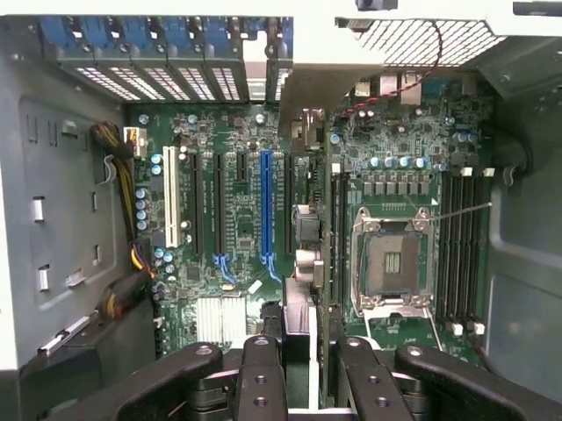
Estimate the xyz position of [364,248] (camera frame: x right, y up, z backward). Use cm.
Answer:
(7.7, -3.1, -31.4)

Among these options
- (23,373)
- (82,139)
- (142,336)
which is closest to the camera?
(23,373)

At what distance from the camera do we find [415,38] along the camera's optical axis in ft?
0.667

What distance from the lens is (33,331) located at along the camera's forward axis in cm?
17.8

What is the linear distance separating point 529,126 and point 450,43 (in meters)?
0.111

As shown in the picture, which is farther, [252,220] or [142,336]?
[252,220]

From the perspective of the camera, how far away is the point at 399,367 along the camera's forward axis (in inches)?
3.90

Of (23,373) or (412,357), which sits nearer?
(412,357)

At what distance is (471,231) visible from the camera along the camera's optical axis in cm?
31.8

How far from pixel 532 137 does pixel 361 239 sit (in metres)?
0.156

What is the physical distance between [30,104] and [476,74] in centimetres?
31.1

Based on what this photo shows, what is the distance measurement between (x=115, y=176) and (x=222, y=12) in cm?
18.1

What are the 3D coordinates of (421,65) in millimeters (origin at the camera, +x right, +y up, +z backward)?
(107, 113, -259)

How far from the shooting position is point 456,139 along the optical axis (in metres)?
0.308

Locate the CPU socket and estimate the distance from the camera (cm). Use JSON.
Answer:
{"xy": [391, 260], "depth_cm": 31.7}

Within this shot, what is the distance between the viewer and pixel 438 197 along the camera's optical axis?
315mm

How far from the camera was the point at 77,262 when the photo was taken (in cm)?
22.4

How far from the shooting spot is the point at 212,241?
0.308 meters

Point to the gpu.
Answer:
[303, 236]
